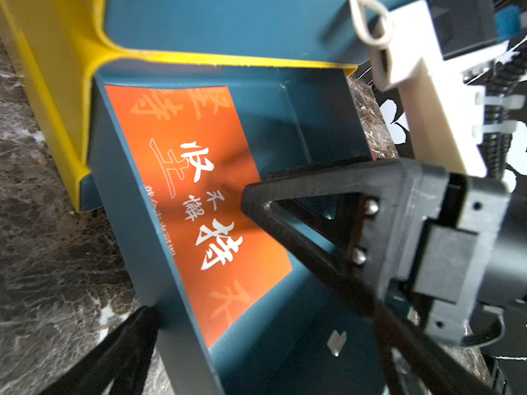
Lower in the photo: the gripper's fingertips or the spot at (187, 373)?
The spot at (187, 373).

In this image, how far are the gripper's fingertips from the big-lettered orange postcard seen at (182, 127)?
0.109 m.

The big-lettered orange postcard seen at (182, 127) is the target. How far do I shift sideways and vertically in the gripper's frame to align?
Left: 0.050 m and up: 0.052 m.

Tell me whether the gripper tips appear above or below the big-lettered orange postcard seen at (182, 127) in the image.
Below.

